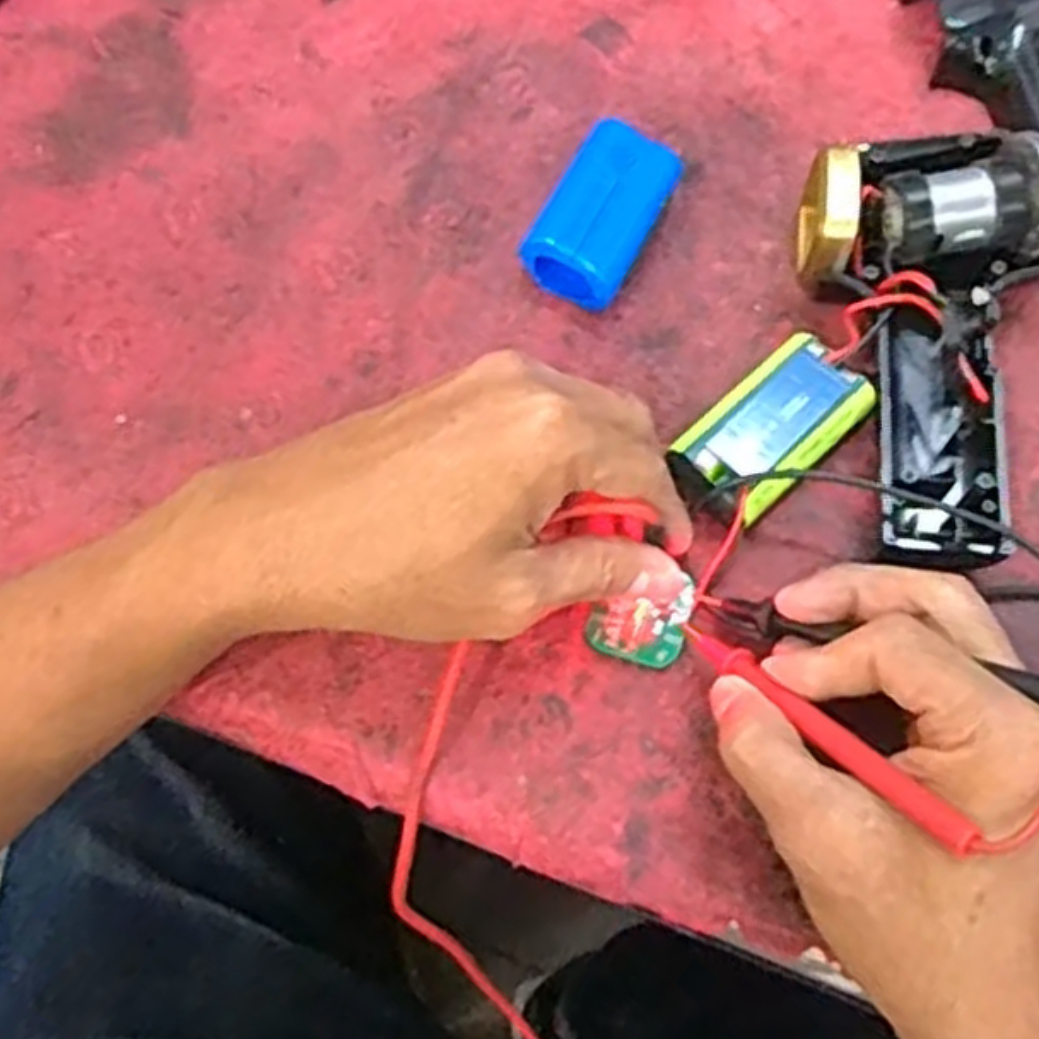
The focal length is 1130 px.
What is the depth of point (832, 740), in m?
0.308
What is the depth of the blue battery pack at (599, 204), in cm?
40.2
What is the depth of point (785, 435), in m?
0.366
